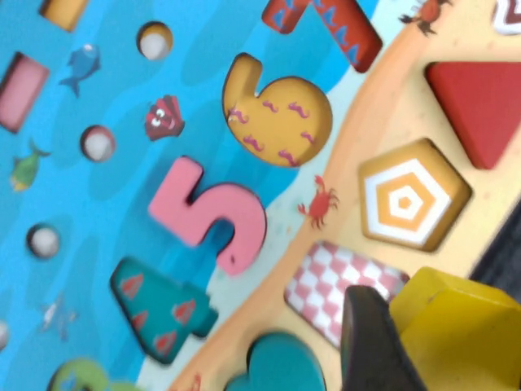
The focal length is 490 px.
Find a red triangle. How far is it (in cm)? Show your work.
Location: (488, 93)
Endpoints: (473, 63), (473, 164)
Size in the image = 164 − 63 = 101 px
Physical size ≈ 3.1 cm
Depth = focal length × physical size / size in the image = 490 × 3.1 / 101 = 15.0 cm
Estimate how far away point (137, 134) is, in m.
0.17
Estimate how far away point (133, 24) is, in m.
0.16
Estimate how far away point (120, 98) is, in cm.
16.6
